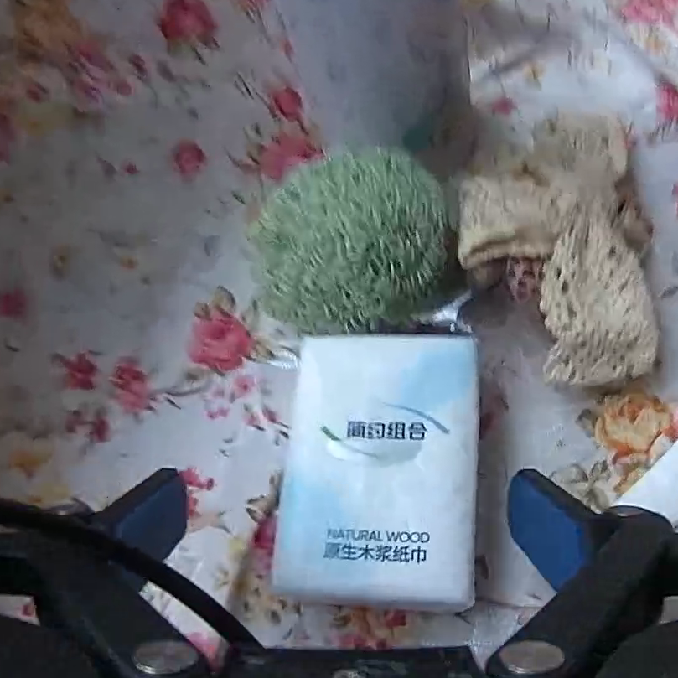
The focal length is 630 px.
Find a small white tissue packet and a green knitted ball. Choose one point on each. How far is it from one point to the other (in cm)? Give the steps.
Small white tissue packet: at (380, 463), depth ≈ 15.1 cm
Green knitted ball: at (352, 236), depth ≈ 16.5 cm
Gap in the image plane ≈ 5.8 cm
Depth gap = 16.5 - 15.1 = 1.4 cm
Straight-line distance = √(gap in the image plane² + depth gap²) = √(5.8² + 1.4²) = 6.0 cm
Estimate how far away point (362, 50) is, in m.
0.18
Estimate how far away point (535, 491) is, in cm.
11.8
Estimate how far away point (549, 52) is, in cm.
23.9
